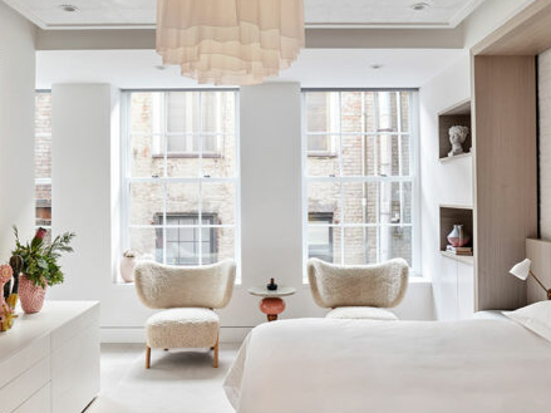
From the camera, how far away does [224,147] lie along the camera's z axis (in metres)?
5.63

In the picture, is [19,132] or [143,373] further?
[143,373]

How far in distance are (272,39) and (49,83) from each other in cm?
385

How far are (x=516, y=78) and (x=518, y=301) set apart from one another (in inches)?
62.4

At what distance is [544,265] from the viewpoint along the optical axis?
3508mm

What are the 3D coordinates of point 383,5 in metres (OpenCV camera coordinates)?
(0.73, -1.37, 3.58)

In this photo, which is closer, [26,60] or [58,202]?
[26,60]

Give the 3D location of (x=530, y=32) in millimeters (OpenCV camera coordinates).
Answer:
(1550, -1063, 3193)

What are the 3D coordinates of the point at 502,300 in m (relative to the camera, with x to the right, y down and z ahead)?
(1.61, 0.66, 3.85)

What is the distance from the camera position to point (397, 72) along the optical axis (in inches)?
192

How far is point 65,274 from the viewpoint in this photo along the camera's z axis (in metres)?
5.33

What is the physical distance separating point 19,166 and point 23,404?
5.33 ft

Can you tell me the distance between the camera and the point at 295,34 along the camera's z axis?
7.10ft

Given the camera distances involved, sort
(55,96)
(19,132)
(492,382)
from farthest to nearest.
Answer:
(55,96) → (19,132) → (492,382)

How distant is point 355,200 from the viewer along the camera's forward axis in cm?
569

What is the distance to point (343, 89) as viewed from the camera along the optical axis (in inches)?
222

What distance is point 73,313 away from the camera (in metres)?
3.52

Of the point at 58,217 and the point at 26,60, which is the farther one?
the point at 58,217

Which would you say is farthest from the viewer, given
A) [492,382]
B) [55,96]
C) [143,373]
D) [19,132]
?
[55,96]

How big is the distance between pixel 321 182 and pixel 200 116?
4.76ft

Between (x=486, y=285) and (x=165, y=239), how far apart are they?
10.5ft

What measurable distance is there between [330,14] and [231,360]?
115 inches

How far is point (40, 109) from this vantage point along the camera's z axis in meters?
5.75
